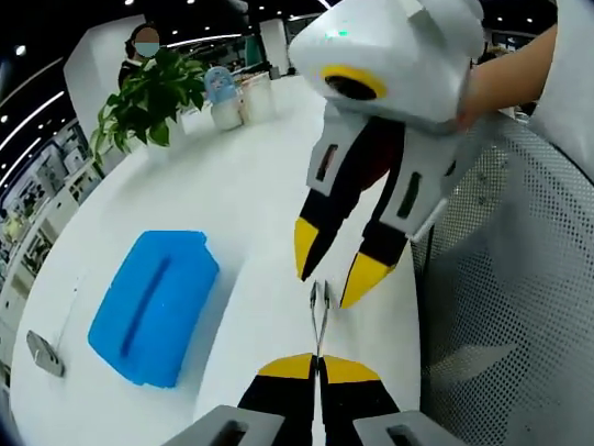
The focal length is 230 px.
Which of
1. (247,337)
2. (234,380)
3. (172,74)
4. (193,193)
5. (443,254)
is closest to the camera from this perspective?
(234,380)

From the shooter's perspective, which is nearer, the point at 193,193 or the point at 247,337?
the point at 247,337

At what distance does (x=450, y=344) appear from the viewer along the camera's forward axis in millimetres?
153

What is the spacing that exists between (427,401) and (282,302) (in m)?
0.169

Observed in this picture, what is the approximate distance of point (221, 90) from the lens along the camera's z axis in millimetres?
570

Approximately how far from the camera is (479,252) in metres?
0.168

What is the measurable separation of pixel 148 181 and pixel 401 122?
624 mm

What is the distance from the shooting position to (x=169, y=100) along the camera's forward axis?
47.6 centimetres

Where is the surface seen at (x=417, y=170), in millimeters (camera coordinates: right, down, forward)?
(63, -29, 108)

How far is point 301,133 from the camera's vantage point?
1.659 feet

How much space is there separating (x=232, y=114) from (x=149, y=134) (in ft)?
0.807

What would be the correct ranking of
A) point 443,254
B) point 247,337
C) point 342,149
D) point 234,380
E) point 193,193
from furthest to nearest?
point 193,193 → point 443,254 → point 247,337 → point 234,380 → point 342,149

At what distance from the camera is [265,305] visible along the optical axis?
0.215m

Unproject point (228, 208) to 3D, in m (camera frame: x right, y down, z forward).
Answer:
(-0.105, -0.024, 0.346)

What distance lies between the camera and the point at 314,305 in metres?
0.204

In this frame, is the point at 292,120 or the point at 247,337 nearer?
the point at 247,337

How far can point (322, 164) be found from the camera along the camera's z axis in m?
0.148

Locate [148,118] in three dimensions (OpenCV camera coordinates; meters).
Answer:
(-0.388, -0.276, 0.464)

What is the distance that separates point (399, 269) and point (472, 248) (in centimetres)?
8.0

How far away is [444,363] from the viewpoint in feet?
0.482

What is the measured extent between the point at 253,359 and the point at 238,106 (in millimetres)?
647

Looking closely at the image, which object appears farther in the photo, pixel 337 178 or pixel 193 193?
pixel 193 193

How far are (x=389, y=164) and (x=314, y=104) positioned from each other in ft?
2.065
